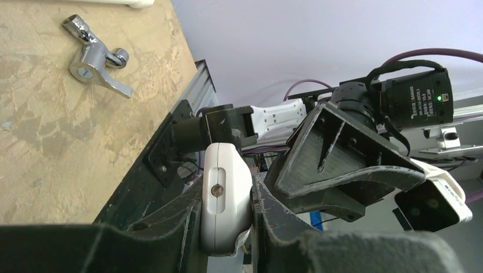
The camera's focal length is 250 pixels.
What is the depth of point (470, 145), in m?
0.65
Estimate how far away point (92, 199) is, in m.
0.27
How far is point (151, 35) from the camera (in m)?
0.44
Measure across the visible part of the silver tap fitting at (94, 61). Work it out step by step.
Real size: about 5.3 cm
Opposite edges: (80, 81), (106, 46)
Apparent size = sqrt((106 - 80)^2 + (81 - 46)^2) = 44 px
